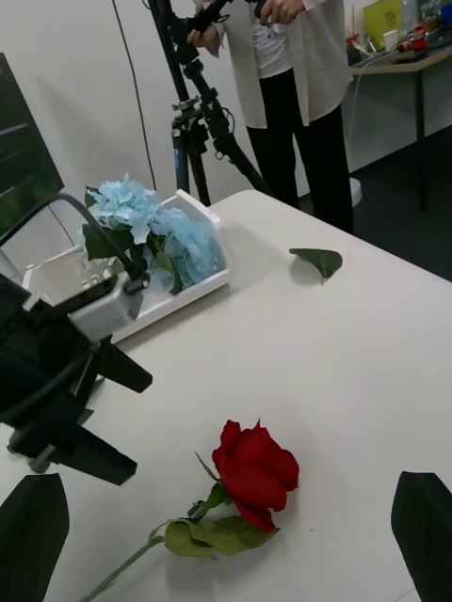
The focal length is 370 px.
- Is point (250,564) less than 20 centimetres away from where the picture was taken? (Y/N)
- N
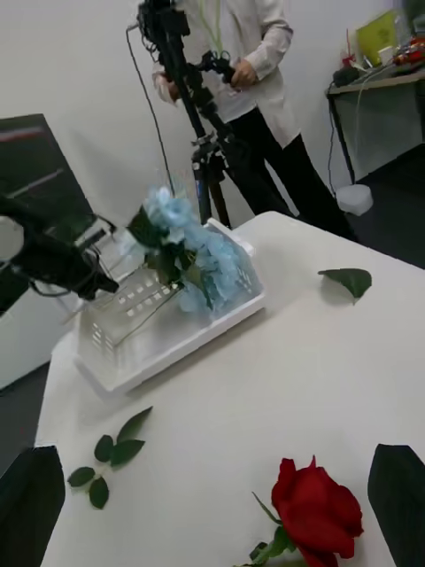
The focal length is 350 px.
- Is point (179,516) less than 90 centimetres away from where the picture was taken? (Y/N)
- Y
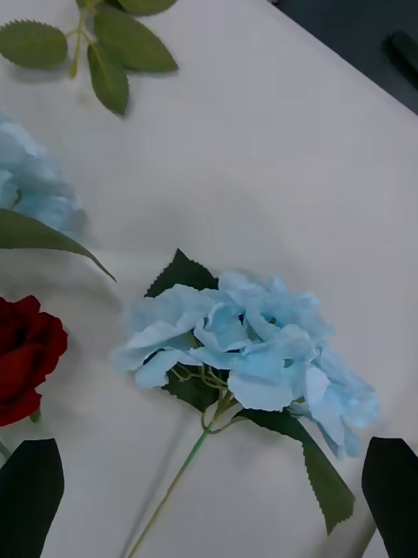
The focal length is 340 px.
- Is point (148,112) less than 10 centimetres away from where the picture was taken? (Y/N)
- N
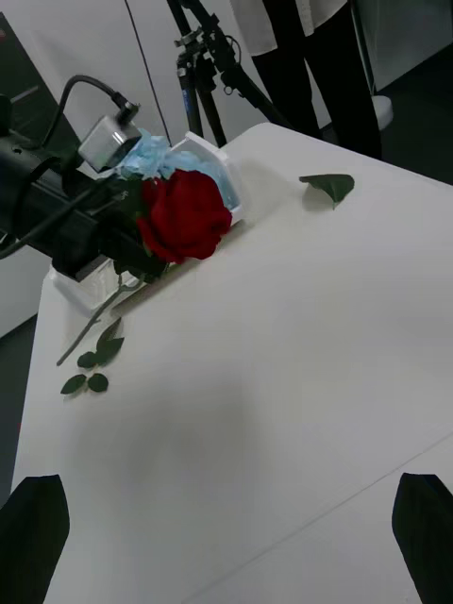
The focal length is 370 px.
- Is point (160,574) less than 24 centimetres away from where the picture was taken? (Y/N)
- N
